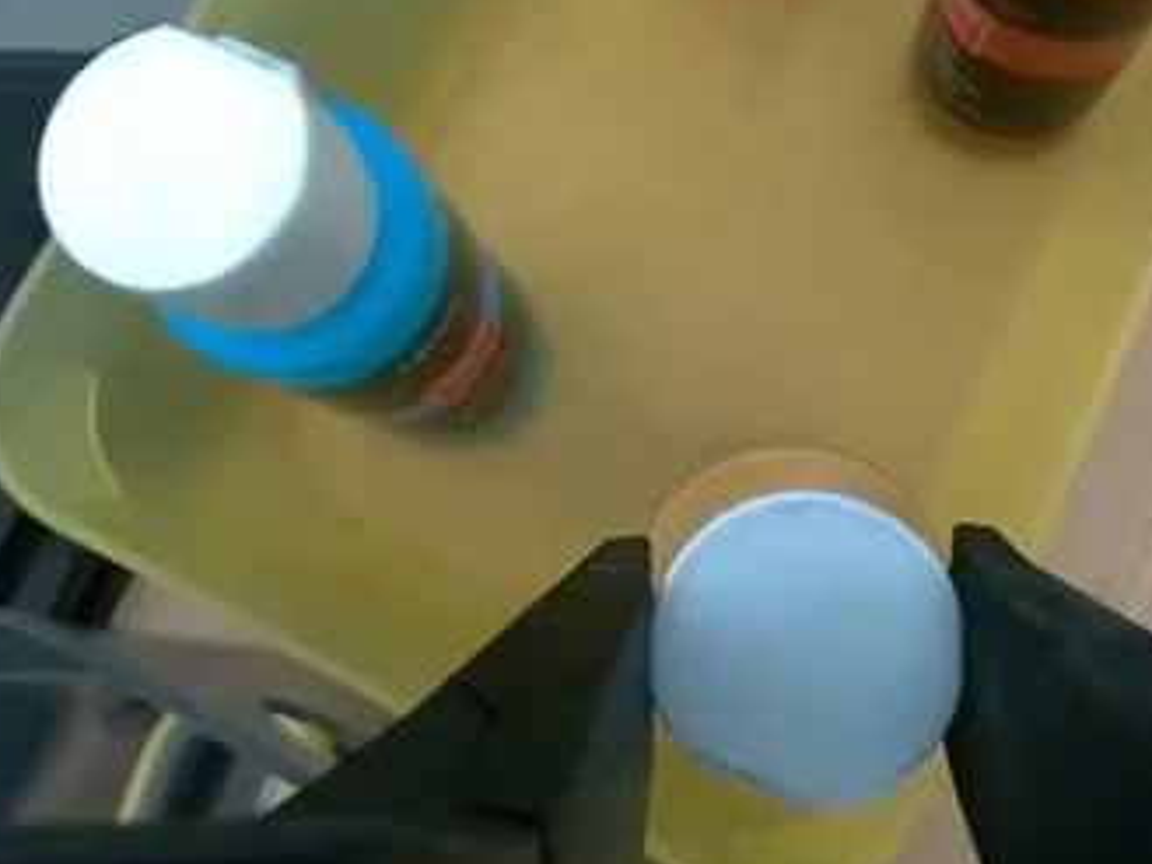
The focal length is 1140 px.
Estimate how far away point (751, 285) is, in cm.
20.0
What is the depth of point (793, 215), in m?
0.20
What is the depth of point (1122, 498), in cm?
19.2
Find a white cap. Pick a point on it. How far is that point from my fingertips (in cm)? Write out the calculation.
Where the fingertips would meet: at (788, 571), depth ~ 11.0 cm
White cap: at (208, 194), depth ~ 10.6 cm
Ahead = object depth - fingertip depth = 10.6 - 11.0 = -0.4 cm
Right of the fingertips ~ -5.5 cm
Down from the fingertips ~ -3.6 cm
Straight-line distance = sqrt(ahead**2 + right**2 + down**2) = sqrt((-0.4)**2 + (-5.5)**2 + (-3.6)**2) = 6.6 cm
